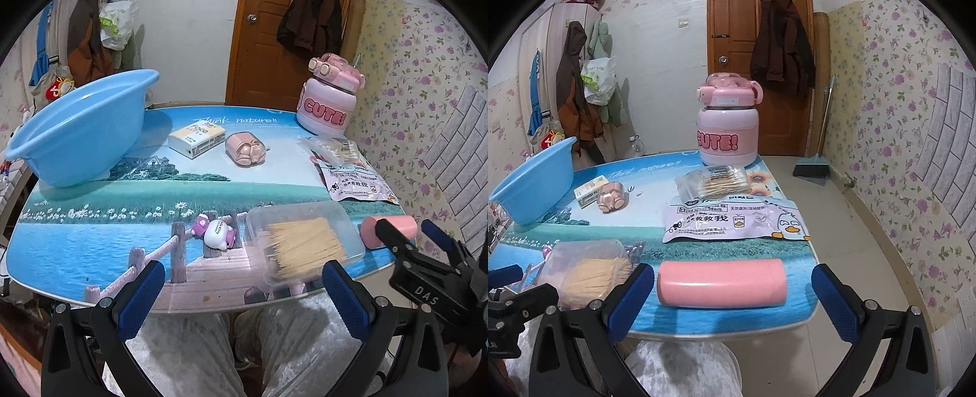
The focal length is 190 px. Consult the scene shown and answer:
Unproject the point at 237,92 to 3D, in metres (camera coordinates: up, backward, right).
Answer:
(0.990, -1.396, -0.055)

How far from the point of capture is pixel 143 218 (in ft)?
0.51

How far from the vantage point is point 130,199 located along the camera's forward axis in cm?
16.8

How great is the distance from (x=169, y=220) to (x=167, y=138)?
0.15m

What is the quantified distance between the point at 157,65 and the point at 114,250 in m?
1.63

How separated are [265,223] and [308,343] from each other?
146mm

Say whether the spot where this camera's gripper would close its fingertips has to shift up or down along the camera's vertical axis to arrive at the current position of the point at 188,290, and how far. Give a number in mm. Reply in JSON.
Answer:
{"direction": "down", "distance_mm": 25}

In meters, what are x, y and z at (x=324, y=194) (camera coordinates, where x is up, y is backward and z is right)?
(0.015, -0.210, 0.096)

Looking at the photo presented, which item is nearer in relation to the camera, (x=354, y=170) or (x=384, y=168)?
(x=354, y=170)

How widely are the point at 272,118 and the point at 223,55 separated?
131.8 centimetres

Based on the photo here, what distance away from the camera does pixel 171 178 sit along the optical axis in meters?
0.19

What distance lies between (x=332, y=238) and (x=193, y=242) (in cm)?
12.2

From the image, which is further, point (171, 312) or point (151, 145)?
point (151, 145)

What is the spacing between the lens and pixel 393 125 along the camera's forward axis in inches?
32.86

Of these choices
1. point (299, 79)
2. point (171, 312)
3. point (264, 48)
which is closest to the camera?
point (171, 312)

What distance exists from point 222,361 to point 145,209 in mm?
187

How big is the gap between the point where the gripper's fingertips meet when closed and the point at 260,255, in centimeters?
2.5

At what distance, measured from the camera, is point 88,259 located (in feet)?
0.39

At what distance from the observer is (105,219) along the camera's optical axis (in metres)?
0.15

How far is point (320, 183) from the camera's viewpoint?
0.22 metres

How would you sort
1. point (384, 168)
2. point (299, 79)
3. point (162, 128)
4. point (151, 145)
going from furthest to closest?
point (299, 79) → point (384, 168) → point (162, 128) → point (151, 145)

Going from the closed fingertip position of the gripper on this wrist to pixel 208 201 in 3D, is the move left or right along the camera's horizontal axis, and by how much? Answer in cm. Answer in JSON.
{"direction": "left", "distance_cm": 3.4}

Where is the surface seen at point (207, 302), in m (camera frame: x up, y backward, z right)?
(-0.068, -0.120, -0.026)

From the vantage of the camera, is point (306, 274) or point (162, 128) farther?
point (162, 128)

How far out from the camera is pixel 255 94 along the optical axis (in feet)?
4.67

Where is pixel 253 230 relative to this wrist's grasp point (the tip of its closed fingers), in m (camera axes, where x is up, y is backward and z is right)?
(0.015, -0.034, 0.008)

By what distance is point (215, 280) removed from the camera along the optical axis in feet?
0.43
